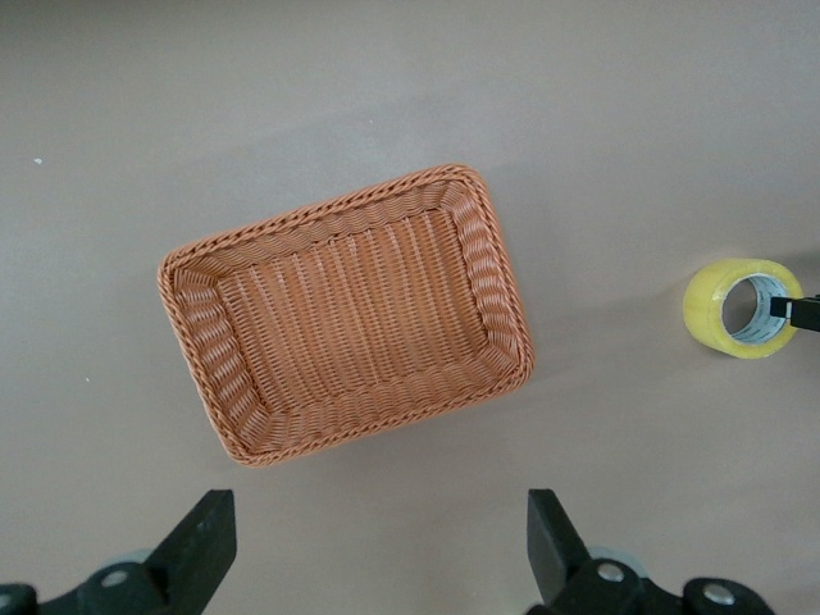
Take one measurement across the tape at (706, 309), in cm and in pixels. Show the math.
Physical size ≈ 10.8 cm
Edges: (732, 355), (749, 259)
Apparent size = √((749 - 732)² + (355 - 259)²) = 97 px
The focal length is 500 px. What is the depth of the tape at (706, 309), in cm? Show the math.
Depth = focal length · physical size / apparent size = 500 · 10.8 / 97 = 55.7 cm
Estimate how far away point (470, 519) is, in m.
0.608
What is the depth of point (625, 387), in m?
0.594
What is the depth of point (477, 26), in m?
0.524
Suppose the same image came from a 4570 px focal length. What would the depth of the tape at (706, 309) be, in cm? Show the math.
Depth = focal length · physical size / apparent size = 4570 · 10.8 / 97 = 508.8 cm
